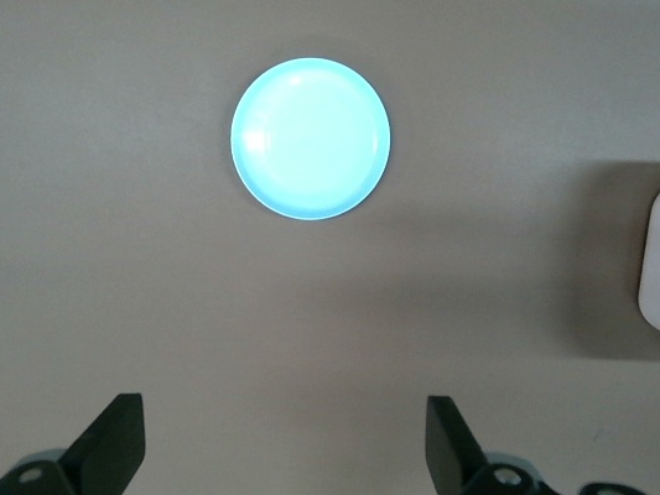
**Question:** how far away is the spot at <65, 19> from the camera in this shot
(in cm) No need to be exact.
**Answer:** It's about 54 centimeters away.

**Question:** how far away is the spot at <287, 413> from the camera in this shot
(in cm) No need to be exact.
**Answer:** It's about 63 centimeters away.

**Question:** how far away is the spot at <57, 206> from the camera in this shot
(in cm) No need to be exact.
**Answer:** It's about 57 centimeters away.

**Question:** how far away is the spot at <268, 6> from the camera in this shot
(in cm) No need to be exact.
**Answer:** It's about 55 centimeters away.

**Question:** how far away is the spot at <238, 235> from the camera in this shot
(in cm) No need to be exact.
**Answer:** It's about 59 centimeters away.

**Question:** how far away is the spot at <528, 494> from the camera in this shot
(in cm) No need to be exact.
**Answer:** It's about 10 centimeters away.

